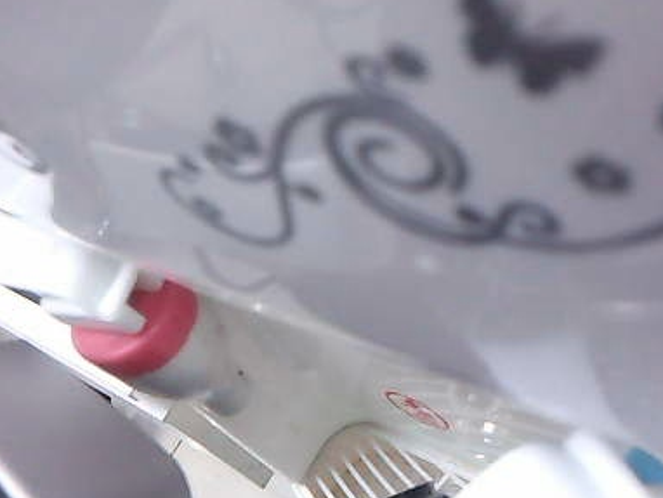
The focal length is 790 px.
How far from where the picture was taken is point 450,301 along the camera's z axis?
2.69 inches

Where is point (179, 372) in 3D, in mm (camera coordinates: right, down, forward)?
(-33, 27, 173)

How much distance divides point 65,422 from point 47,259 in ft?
0.163

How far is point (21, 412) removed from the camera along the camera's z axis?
11.4 centimetres

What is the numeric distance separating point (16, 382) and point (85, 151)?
0.050 m

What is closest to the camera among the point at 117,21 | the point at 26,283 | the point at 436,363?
the point at 117,21

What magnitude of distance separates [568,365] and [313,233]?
2.5cm

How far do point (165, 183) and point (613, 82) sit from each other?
52 millimetres

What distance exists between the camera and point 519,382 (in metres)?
0.075

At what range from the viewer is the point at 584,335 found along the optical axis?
0.199 feet

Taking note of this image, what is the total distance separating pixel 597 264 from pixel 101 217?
0.072 meters

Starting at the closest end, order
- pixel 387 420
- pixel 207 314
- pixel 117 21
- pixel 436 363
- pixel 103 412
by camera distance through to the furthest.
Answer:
pixel 117 21 → pixel 436 363 → pixel 103 412 → pixel 207 314 → pixel 387 420

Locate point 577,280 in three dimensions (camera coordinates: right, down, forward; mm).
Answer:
(17, 2, 55)

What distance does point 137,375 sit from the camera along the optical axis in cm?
16.8

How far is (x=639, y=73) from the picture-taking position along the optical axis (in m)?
0.037

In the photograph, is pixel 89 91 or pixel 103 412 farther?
pixel 103 412

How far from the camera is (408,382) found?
0.877 feet

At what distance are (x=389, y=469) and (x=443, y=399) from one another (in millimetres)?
97

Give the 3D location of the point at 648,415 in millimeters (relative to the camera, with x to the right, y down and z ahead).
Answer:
(27, 14, 66)

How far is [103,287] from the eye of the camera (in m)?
0.156

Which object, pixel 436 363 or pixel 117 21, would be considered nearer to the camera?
pixel 117 21

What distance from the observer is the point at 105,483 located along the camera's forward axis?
0.108 metres

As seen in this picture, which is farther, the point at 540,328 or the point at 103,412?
the point at 103,412
